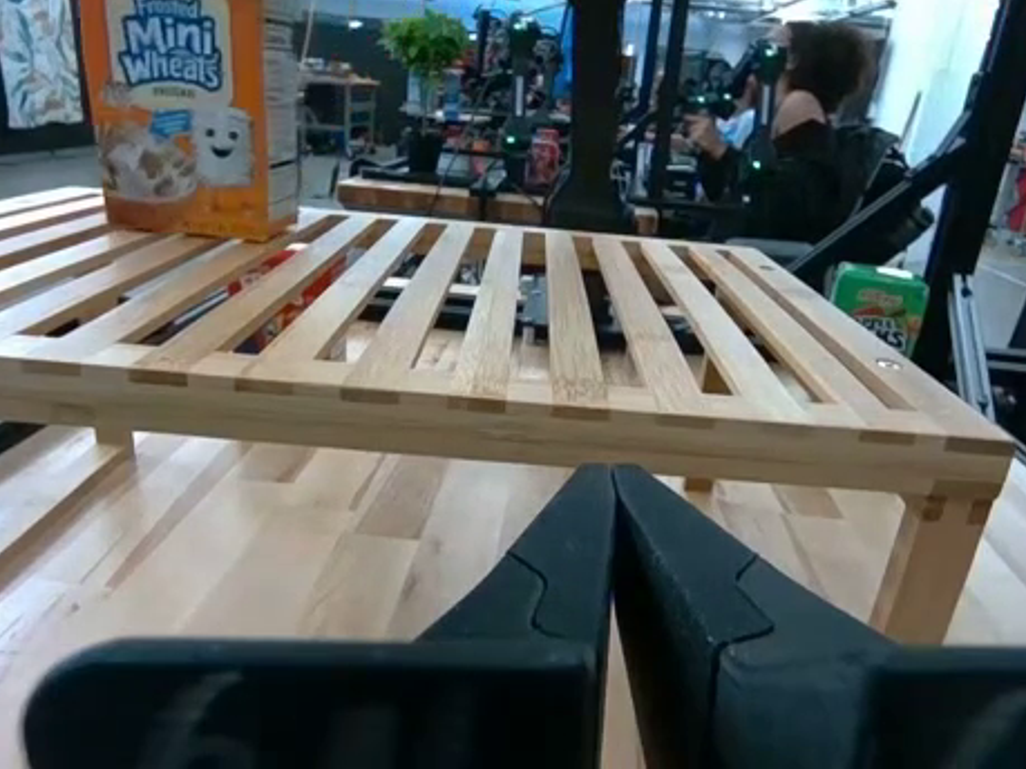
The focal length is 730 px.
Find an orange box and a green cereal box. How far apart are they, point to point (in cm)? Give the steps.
Orange box: pixel (191, 61), depth ≈ 29.4 cm
Green cereal box: pixel (881, 296), depth ≈ 63.2 cm
Gap across the image ≈ 44.2 cm
Depth gap = 63.2 - 29.4 = 33.8 cm
Distance = √(gap across the image² + depth gap²) = √(44.2² + 33.8²) = 55.6 cm
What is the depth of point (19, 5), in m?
4.161
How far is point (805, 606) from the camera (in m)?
0.064
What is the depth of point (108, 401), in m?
0.186
